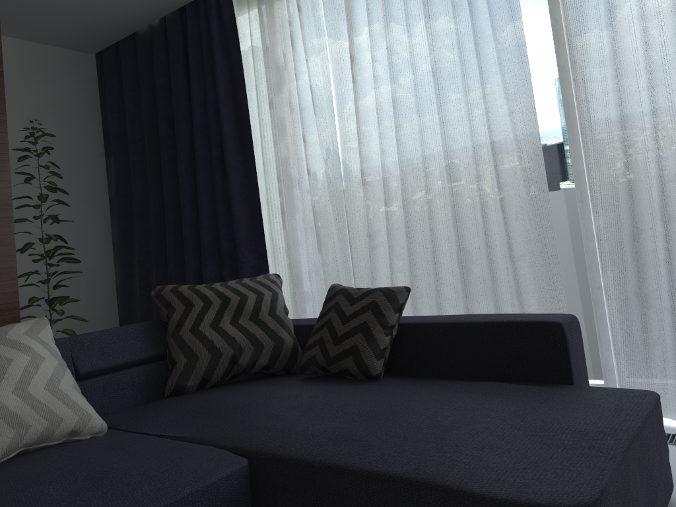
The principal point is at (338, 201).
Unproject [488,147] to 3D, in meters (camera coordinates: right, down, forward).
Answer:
(0.71, -0.26, 2.76)

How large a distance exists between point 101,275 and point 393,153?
2578 mm

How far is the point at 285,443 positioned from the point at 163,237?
2.82 meters

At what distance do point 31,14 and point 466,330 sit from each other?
3420 millimetres

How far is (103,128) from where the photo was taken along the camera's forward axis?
4.57 m

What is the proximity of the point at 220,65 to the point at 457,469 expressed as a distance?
3.03 meters

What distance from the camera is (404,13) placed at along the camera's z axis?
3.02 meters

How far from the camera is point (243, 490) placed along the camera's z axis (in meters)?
1.50

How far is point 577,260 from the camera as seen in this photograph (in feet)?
8.51

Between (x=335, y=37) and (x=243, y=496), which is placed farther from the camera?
(x=335, y=37)

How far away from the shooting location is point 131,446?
169 centimetres

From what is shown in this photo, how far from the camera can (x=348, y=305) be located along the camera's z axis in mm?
2324

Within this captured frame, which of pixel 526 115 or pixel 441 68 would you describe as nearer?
pixel 526 115

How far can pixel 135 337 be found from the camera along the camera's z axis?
2371 mm

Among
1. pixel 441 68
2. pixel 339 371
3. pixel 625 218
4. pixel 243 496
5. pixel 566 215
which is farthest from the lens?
pixel 441 68

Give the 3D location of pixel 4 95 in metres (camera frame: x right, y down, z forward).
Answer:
(-1.72, -0.55, 3.00)

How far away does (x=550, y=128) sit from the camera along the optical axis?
105 inches

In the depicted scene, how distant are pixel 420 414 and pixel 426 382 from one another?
40cm

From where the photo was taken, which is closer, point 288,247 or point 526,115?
point 526,115

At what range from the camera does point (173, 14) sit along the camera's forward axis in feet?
13.2

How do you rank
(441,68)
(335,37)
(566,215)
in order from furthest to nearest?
1. (335,37)
2. (441,68)
3. (566,215)

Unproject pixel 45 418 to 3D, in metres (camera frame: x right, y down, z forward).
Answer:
(-0.86, 0.64, 1.72)

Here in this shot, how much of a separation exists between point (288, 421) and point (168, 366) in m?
0.82
